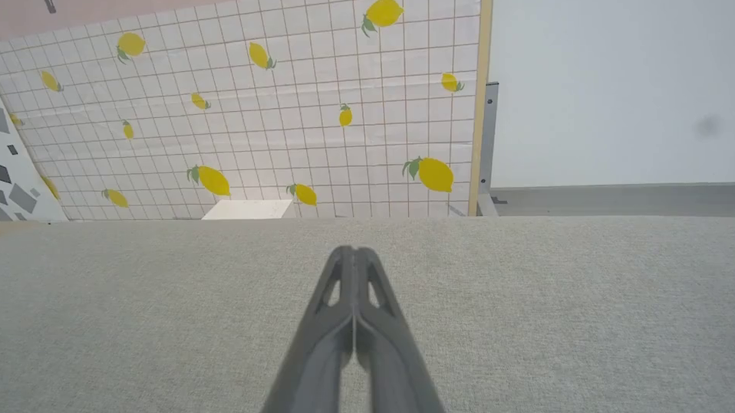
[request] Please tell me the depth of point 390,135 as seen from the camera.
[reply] 35.3 inches.
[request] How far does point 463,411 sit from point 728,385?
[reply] 6.1 inches.
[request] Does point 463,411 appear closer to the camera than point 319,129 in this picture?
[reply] Yep.
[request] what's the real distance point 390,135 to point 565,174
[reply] 20.4 inches.
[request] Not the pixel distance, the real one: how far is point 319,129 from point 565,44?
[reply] 23.9 inches.
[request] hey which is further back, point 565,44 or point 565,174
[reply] Point 565,174.
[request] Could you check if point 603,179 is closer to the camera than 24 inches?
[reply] Nope.
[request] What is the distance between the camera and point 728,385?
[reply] 8.6 inches.
